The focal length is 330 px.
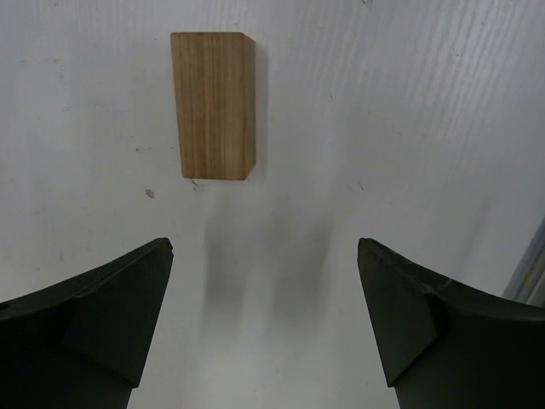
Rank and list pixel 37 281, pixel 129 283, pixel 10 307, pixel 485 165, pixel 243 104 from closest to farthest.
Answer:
pixel 10 307 → pixel 129 283 → pixel 243 104 → pixel 485 165 → pixel 37 281

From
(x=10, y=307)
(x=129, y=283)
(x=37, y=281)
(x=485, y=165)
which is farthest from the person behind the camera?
(x=37, y=281)

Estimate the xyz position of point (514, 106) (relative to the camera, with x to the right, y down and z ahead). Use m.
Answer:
(0.111, -0.048, 0.152)

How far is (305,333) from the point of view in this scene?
21.0cm

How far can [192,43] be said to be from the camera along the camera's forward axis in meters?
0.130

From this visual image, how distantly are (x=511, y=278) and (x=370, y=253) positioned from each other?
111 millimetres

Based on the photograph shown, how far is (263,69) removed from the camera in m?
0.157

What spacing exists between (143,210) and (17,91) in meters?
0.088

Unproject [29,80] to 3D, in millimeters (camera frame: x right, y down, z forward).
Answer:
(-127, -66, 170)

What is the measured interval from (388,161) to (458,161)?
0.034 metres

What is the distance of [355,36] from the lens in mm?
148

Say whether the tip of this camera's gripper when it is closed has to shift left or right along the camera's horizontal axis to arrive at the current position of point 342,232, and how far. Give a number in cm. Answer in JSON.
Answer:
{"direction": "right", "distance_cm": 4.3}

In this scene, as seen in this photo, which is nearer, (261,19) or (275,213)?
(261,19)

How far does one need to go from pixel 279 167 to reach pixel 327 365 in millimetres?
135

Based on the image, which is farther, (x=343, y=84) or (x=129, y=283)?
(x=343, y=84)

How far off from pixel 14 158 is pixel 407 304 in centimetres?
21.5

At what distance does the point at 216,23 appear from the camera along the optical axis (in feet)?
0.499

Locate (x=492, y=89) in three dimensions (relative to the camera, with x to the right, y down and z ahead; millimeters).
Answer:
(99, -55, 151)

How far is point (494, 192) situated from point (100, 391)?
0.611 feet

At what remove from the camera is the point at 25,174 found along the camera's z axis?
0.622 ft

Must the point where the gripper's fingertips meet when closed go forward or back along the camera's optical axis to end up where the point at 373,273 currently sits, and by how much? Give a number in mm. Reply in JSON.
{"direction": "back", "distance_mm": 25}

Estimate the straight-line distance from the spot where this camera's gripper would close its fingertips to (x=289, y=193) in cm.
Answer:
4.0

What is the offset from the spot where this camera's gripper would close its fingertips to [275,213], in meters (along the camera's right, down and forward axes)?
(0.006, -0.014, 0.034)

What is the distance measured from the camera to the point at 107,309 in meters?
0.095

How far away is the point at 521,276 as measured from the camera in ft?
0.598

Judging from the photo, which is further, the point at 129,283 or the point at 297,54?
the point at 297,54

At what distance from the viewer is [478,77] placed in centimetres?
14.9
